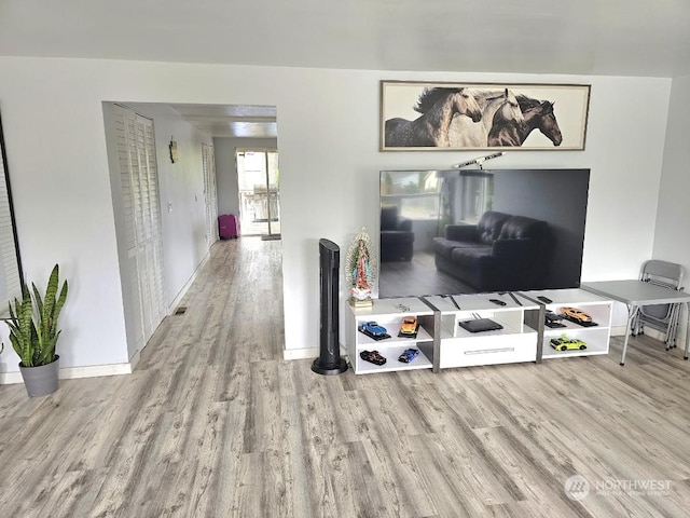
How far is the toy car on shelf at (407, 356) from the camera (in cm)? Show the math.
Edges: (401, 362), (416, 348)
Real span ~ 14.8 cm
Span in pixels = sqrt((416 - 401)**2 + (362 - 348)**2) = 21 px
Focal length ~ 450 px
Distance from the camera = focal length * real span / span in pixels = 450 * 14.8 / 21 = 317.1 cm
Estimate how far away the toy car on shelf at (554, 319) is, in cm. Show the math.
Edges: (545, 324), (565, 324)
Real span ~ 15.9 cm
Span in pixels = 565 - 545 = 20 px
Distance from the camera = focal length * real span / span in pixels = 450 * 15.9 / 20 = 357.8 cm
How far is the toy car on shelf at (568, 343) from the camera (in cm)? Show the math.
Edges: (549, 343), (585, 343)
Real span ~ 27.6 cm
Span in pixels = 585 - 549 = 36 px
Distance from the camera = focal length * real span / span in pixels = 450 * 27.6 / 36 = 345.0 cm
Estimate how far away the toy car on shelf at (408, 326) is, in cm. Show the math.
Edges: (408, 316), (408, 337)
Real span ~ 15.5 cm
Span in pixels = 337 - 316 = 21 px
Distance from the camera = focal length * real span / span in pixels = 450 * 15.5 / 21 = 332.1 cm
